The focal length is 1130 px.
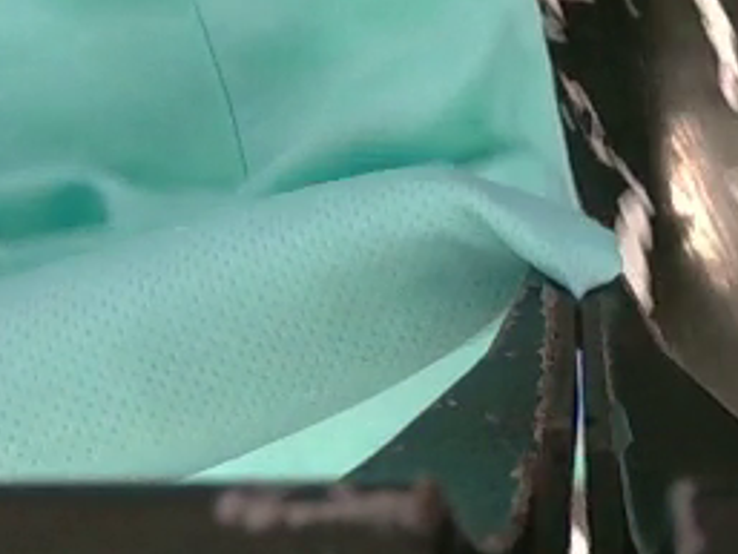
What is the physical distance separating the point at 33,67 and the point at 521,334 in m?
0.199

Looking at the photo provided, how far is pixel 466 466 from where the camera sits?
0.085 metres

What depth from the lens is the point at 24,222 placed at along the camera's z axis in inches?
11.21

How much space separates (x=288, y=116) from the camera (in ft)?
0.892

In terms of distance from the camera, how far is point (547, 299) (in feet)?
0.418

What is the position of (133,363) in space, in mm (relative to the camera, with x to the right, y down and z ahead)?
(-34, 12, 178)

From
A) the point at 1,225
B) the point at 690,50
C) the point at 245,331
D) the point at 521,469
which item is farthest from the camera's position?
the point at 1,225

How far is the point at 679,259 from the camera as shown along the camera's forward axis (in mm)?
276

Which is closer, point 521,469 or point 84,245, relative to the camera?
point 521,469

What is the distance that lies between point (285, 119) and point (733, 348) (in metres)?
0.125

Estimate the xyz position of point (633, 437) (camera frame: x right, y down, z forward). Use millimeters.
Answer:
(21, 13, 88)

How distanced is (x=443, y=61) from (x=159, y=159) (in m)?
0.073

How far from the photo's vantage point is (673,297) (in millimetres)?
279

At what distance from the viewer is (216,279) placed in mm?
175

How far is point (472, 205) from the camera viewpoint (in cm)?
16.1

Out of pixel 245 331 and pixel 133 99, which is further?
pixel 133 99

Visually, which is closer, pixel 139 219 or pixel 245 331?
pixel 245 331

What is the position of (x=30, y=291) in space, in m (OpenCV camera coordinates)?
(-0.049, 0.002, 0.180)

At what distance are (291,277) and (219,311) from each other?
0.041ft

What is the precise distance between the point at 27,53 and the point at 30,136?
2.0 centimetres

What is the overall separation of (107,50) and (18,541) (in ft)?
0.836

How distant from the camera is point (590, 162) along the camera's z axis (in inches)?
10.82

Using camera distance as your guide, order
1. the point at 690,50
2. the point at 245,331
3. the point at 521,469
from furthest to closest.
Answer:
1. the point at 690,50
2. the point at 245,331
3. the point at 521,469
